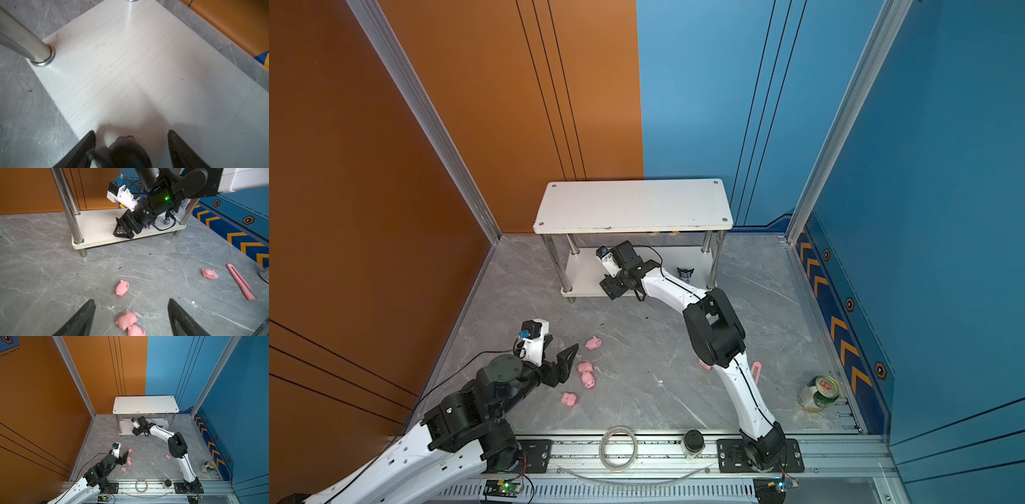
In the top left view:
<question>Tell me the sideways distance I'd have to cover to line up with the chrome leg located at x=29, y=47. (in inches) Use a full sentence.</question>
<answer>In the left-right direction, the chrome leg located at x=29, y=47 is displaced from the claw by 4.1 inches left.</answer>
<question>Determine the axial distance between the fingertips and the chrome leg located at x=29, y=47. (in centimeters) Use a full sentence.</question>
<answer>In the pointing direction, the distance still to close between the jaws and the chrome leg located at x=29, y=47 is 4.0 centimeters.</answer>
